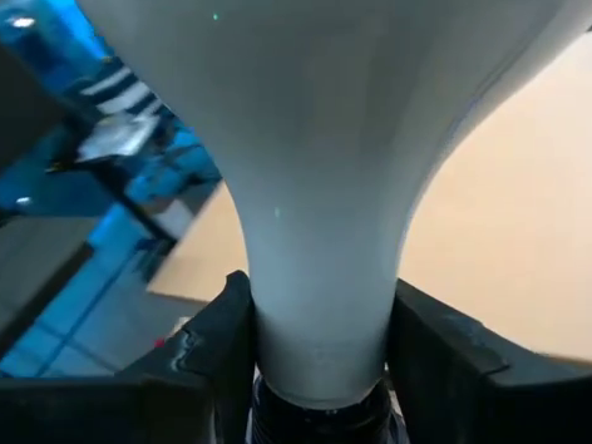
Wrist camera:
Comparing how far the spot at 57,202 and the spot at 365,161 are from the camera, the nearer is the spot at 365,161.
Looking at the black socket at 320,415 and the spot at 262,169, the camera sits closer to the spot at 262,169.
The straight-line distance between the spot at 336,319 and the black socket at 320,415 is 27 millimetres.
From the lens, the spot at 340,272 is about 76 millimetres away.
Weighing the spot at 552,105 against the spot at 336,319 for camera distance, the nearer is the spot at 336,319.
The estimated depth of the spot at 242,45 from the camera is 52 millimetres.
